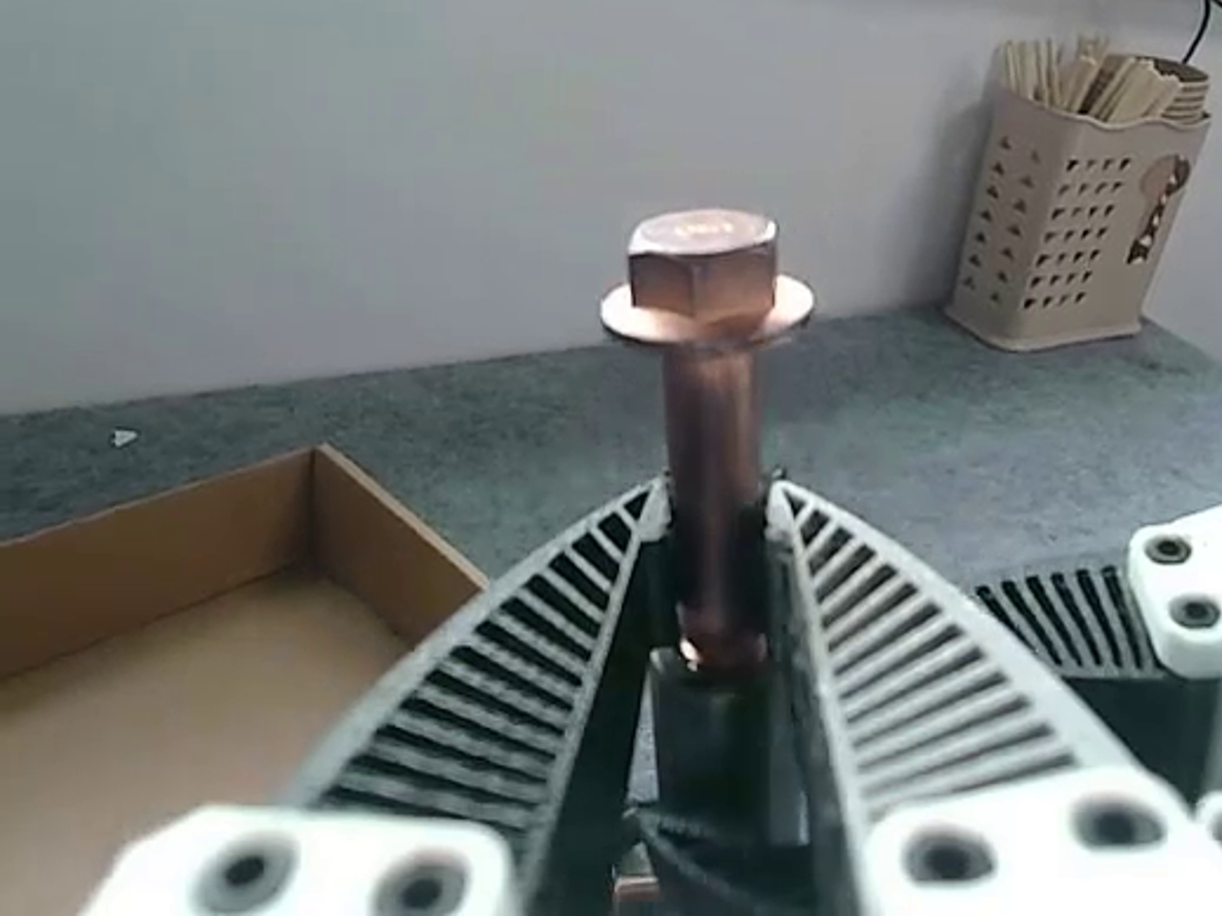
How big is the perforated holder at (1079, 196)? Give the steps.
Physical size ≈ 15.5 cm
Opposite edges: (1046, 348), (1100, 123)
Size in pixels = √((1100 - 1046)² + (348 - 123)²) = 231 px
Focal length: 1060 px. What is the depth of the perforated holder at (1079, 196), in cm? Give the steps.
Depth = focal length · physical size / size in pixels = 1060 · 15.5 / 231 = 71.1 cm
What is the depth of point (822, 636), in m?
0.100
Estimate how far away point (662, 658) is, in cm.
12.6
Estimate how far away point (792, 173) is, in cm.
62.8
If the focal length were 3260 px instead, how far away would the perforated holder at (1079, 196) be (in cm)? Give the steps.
Depth = focal length · physical size / size in pixels = 3260 · 15.5 / 231 = 218.7 cm
